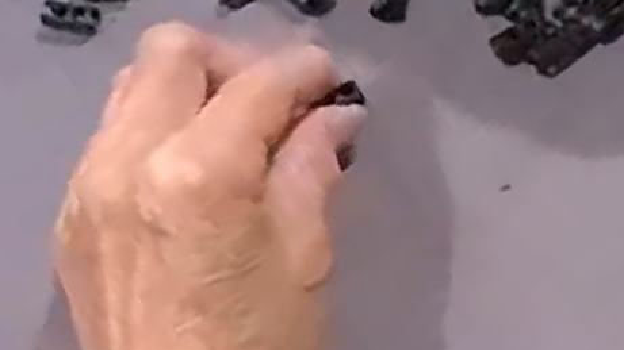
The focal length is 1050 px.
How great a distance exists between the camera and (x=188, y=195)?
262mm

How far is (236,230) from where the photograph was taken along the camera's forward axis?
26.6 centimetres

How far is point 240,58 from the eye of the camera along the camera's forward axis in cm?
30.6

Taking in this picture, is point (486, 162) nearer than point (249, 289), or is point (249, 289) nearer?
point (249, 289)

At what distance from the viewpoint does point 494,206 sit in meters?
0.325

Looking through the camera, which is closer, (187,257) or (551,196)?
(187,257)

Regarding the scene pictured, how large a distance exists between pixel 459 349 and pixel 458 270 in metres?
0.024

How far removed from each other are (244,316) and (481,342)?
0.089 metres

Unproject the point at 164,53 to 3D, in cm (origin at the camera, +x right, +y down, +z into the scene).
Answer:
(-4.0, -3.4, 29.5)

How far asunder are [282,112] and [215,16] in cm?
8.4

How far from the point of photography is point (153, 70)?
0.291 meters

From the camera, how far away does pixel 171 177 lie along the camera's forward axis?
261 millimetres

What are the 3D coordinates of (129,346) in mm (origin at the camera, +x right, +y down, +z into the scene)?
(-45, 43, 270)

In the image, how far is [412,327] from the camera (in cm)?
31.8

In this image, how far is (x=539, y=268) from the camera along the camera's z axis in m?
0.324

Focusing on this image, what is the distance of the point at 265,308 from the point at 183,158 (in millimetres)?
43

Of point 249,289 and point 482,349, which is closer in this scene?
point 249,289

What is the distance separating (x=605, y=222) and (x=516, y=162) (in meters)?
0.034

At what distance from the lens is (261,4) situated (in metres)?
0.359

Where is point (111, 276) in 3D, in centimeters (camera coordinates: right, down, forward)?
(-5.0, 2.5, 27.1)

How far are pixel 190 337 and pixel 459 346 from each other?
9.6 cm
